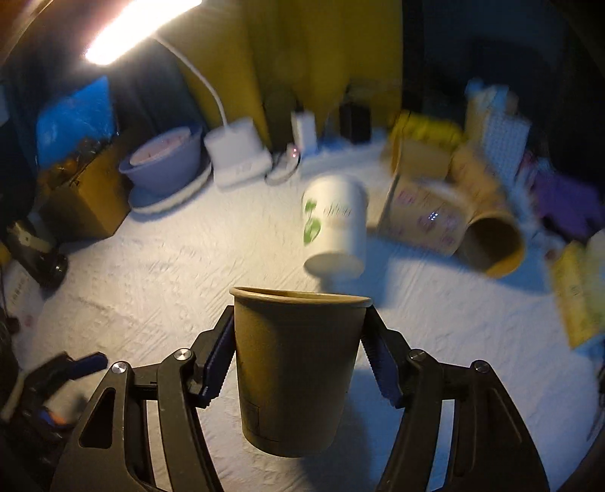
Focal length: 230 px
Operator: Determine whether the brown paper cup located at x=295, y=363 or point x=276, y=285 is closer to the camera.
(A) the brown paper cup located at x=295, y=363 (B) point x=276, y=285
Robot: A
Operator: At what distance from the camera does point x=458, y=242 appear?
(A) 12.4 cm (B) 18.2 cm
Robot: B
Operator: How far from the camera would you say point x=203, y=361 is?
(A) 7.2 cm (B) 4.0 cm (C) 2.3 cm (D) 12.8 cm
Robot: A
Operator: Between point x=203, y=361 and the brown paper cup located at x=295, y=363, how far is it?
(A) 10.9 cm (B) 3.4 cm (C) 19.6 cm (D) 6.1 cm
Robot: B
